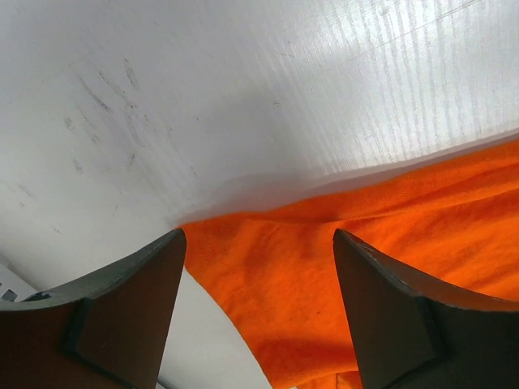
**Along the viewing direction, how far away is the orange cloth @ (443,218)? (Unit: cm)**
About 15.9 cm

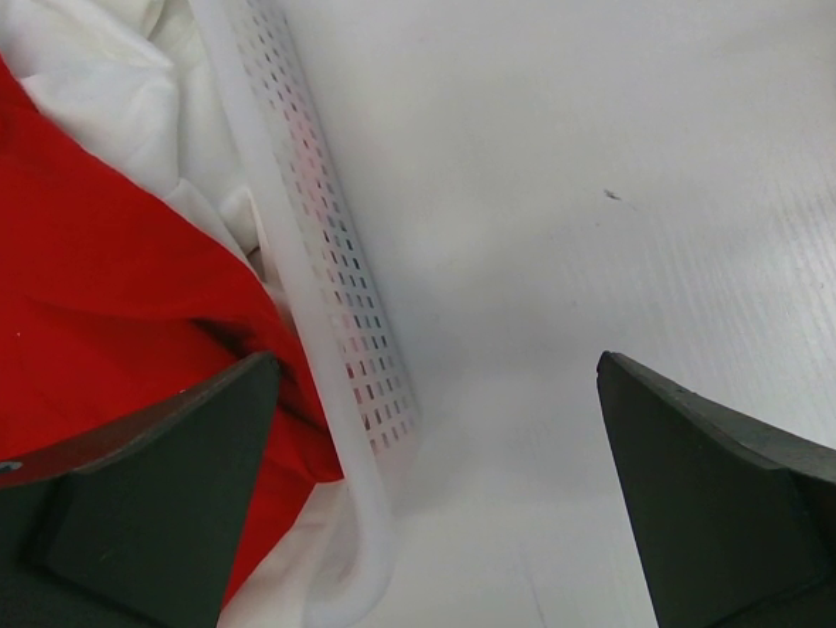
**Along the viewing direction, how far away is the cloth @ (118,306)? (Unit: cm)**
About 16.9 cm

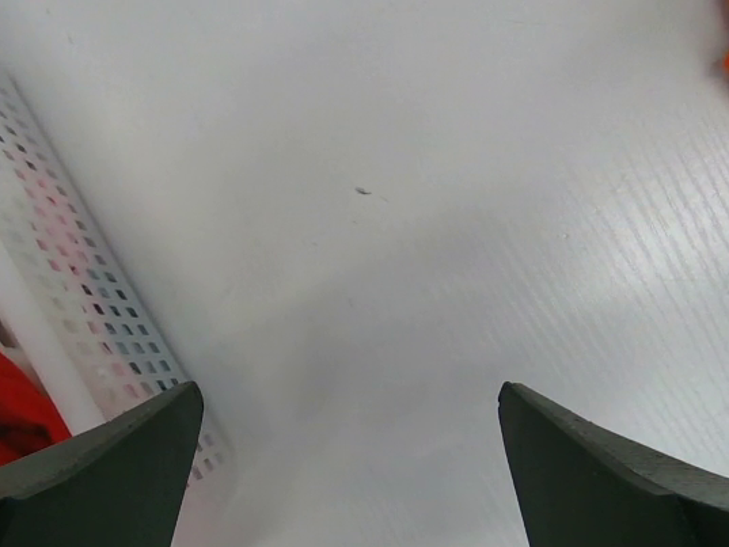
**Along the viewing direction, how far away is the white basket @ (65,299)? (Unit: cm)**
About 21.4 cm

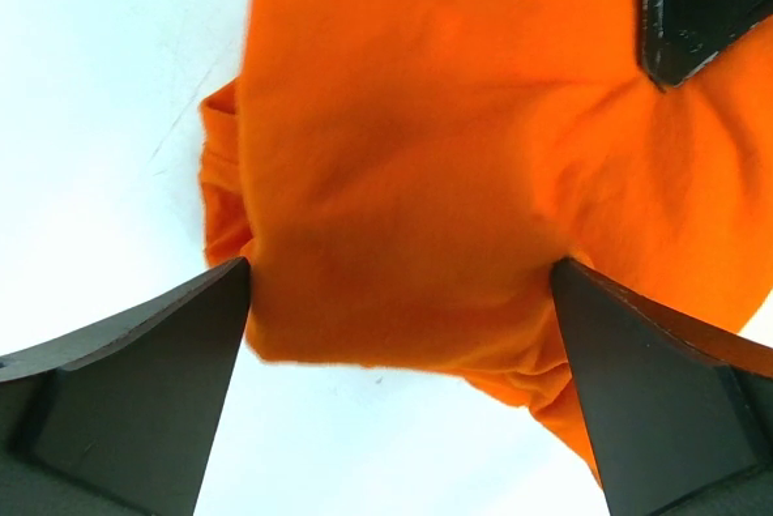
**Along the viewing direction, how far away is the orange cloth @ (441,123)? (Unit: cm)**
About 14.0 cm

